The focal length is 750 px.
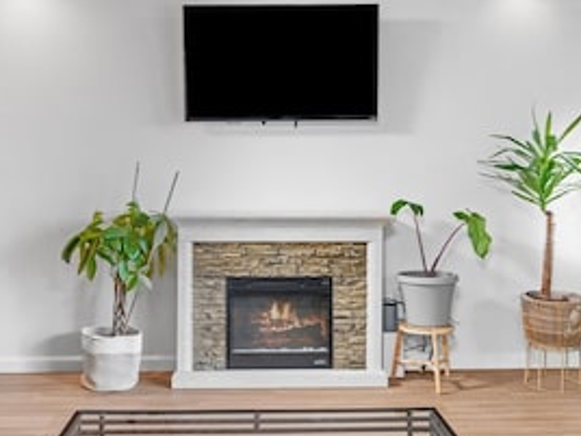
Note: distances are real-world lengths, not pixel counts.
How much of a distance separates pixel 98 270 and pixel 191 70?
135 cm

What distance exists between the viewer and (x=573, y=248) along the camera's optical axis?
4771mm

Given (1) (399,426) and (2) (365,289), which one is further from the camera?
(2) (365,289)

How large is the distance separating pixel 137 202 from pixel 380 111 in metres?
1.60

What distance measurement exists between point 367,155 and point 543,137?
1080mm

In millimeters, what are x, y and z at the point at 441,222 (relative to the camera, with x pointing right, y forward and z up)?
(932, 4707, -22)

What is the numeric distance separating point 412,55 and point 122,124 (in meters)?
1.85

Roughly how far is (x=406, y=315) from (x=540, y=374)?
2.76 feet

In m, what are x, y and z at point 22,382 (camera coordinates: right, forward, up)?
(-1.56, 4.37, -0.95)

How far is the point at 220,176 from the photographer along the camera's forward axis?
4634 mm

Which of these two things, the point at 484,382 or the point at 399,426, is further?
the point at 484,382

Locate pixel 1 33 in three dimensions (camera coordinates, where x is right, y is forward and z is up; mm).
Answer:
(-1774, 4508, 1131)

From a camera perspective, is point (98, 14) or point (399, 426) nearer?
point (399, 426)

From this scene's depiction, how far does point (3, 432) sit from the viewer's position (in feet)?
11.5

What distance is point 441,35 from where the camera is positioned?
15.3 ft

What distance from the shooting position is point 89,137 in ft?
15.0

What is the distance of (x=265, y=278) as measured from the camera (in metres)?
4.49

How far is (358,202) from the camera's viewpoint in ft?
15.3

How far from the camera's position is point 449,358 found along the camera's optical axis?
186 inches

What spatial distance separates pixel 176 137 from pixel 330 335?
1519 millimetres

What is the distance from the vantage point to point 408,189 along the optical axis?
468cm
